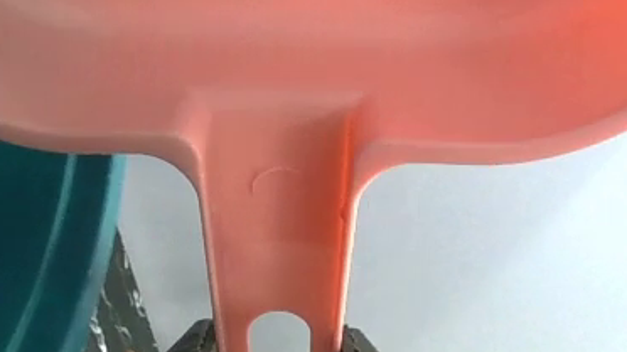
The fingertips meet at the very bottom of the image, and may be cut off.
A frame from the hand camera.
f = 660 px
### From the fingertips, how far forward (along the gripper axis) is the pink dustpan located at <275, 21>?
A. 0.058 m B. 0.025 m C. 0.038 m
B

